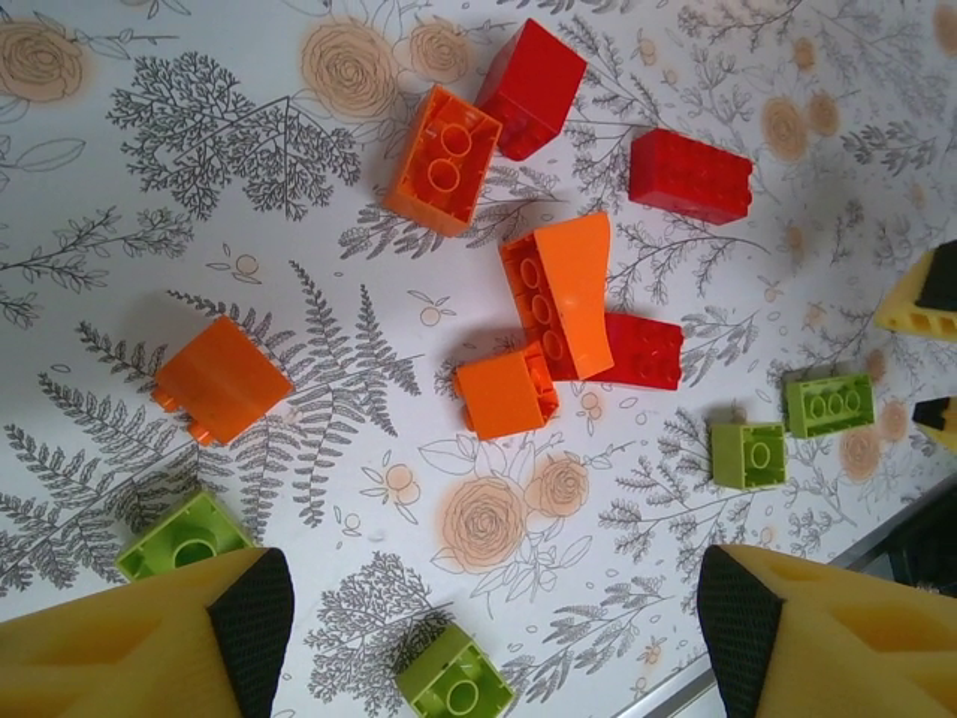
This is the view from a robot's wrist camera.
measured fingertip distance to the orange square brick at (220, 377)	12.6 cm.
